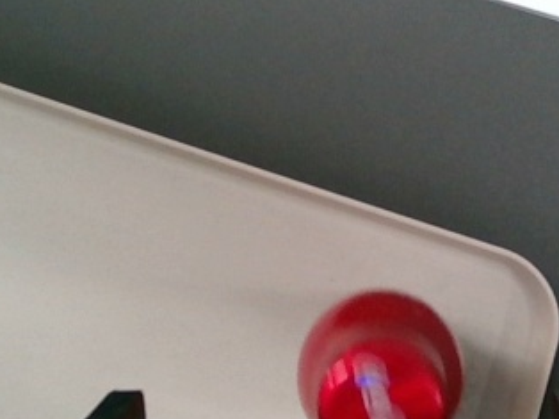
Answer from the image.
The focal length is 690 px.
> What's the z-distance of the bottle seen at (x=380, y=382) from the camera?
0.153 metres or so.
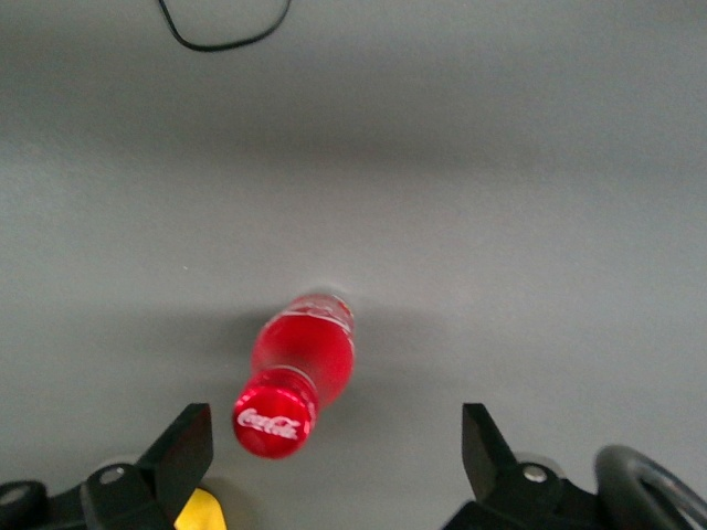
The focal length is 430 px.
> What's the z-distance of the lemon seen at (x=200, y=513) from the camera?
0.300 metres or so.
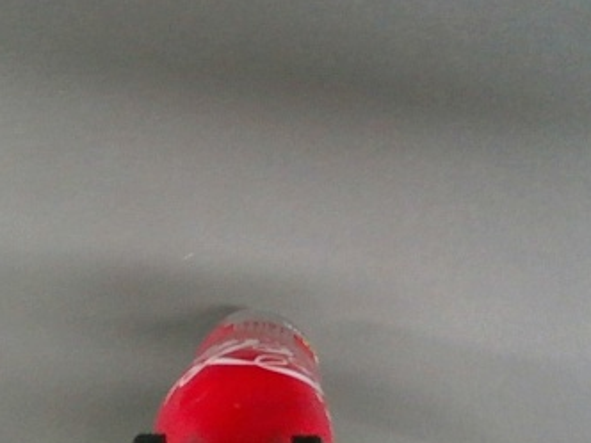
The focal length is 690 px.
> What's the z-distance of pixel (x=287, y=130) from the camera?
0.348 metres or so.
